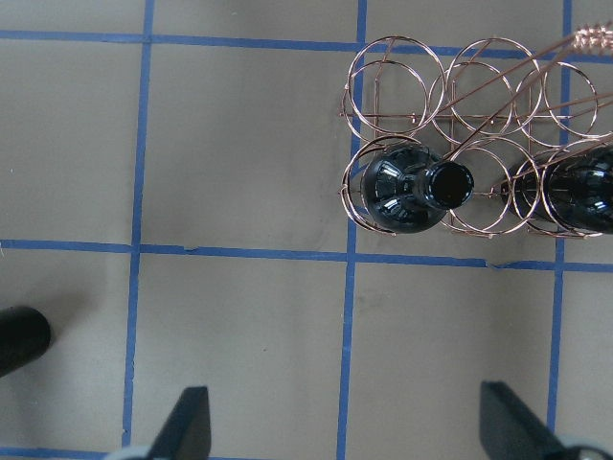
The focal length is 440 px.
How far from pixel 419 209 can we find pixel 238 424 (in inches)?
13.27

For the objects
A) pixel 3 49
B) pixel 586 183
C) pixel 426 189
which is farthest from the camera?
pixel 3 49

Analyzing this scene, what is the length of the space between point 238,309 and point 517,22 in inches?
17.95

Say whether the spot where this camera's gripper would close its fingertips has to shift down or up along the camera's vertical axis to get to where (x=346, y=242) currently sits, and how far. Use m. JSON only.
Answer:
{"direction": "up", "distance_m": 0.042}

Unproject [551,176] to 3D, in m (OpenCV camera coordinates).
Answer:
(0.211, -0.045, 0.390)

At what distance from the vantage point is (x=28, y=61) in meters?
0.499

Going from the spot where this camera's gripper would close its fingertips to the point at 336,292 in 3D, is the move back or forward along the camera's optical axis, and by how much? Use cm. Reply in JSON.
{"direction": "forward", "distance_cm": 34.2}

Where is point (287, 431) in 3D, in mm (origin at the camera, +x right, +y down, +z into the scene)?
(-28, 232, 501)

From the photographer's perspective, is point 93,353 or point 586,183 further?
point 93,353

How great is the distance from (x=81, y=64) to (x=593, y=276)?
2.062 feet

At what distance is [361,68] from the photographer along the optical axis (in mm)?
454

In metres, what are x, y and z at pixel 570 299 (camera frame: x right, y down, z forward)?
(0.294, 0.082, 0.502)

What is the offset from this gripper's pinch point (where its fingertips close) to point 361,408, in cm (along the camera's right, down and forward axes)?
(4.5, 14.6, 34.2)

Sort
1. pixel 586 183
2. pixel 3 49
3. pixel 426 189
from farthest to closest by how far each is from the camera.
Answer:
pixel 3 49
pixel 586 183
pixel 426 189

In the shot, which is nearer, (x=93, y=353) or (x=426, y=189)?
(x=426, y=189)

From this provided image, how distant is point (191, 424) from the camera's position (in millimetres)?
122

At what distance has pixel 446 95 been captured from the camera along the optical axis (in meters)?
0.502

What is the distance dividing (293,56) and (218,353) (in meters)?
0.346

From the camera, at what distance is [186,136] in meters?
0.500

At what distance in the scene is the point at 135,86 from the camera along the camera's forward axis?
1.638 ft

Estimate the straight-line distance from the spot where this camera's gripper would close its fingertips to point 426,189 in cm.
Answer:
13.4

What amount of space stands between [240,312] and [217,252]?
0.073 meters

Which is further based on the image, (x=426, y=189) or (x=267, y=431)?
(x=267, y=431)

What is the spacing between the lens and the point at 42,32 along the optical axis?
0.499m

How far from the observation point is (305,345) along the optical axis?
1.644 feet

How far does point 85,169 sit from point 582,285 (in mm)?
579

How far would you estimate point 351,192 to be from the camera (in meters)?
0.495
